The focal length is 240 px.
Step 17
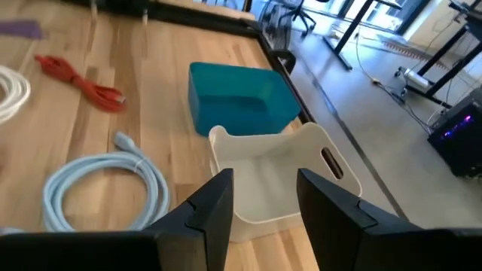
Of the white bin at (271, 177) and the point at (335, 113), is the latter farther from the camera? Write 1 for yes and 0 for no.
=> 1
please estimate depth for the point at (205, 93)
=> About 18 in
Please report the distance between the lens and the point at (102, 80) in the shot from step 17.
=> About 16 in
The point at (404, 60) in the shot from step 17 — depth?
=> About 150 in
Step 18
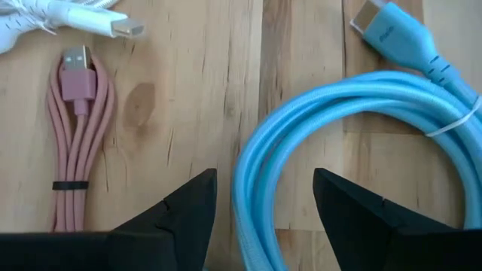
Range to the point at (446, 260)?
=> About 2 in
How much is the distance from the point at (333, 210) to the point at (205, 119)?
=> About 3 in
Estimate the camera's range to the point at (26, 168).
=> About 5 in
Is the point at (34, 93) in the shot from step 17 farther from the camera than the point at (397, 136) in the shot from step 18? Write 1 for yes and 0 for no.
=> 1
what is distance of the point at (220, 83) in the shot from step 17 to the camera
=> About 18 in
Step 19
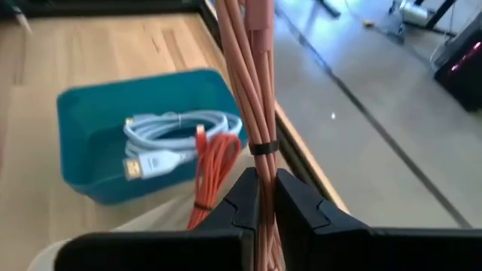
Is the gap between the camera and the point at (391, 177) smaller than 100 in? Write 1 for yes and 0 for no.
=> 1
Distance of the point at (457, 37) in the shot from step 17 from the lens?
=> About 111 in
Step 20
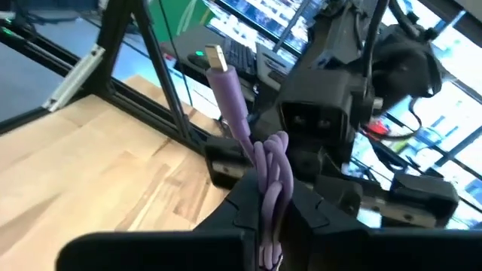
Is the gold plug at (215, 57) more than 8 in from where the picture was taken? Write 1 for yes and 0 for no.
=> 0
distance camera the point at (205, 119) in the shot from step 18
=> About 5 in
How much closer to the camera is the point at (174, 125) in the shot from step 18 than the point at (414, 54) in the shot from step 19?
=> 92 in
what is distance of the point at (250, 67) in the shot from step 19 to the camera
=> About 4 in
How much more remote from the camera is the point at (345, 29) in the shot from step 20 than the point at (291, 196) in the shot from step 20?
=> About 10 in
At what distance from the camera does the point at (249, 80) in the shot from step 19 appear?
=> About 4 in
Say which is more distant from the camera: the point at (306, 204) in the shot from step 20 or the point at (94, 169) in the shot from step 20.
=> The point at (94, 169) in the shot from step 20
